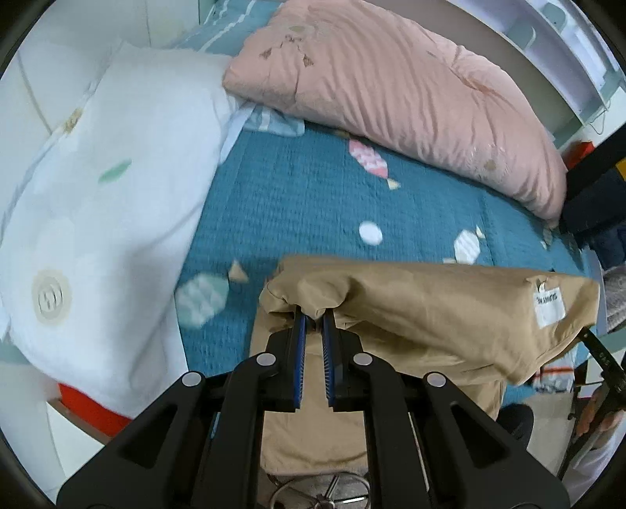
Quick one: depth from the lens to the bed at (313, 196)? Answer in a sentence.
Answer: It's roughly 15.7 in from the lens.
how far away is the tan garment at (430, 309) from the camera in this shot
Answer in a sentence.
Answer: Its depth is about 4.3 in.
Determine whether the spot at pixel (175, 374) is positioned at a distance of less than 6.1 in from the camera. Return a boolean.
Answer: False
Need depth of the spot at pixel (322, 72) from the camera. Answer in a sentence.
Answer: The spot at pixel (322, 72) sits about 12.5 in away.
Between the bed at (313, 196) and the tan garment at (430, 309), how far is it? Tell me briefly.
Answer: Looks like 12.7 in.
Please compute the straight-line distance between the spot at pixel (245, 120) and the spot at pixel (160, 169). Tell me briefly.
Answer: roughly 8.3 in
